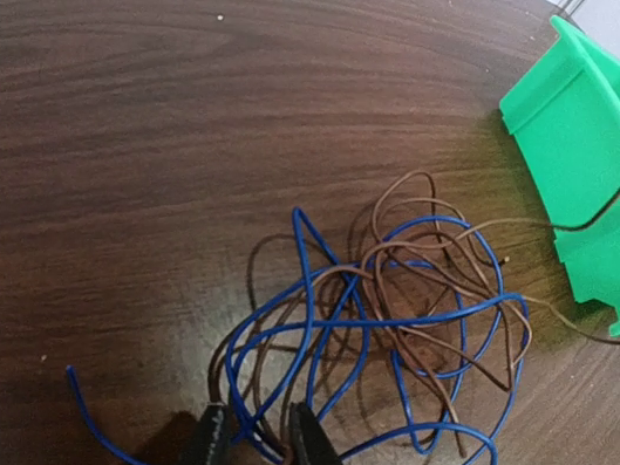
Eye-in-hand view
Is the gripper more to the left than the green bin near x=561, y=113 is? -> yes
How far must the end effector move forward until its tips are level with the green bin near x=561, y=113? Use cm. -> 12.7 centimeters
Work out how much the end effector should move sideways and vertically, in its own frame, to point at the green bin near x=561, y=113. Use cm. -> 18.0 centimeters to the right / 6.8 centimeters up
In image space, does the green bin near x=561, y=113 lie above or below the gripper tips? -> above
